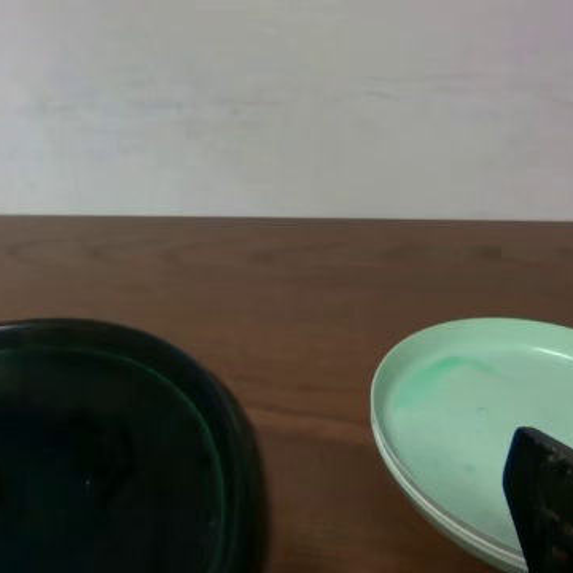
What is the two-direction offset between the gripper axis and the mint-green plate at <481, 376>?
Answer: Shift 15.5 cm right and 12.3 cm down.
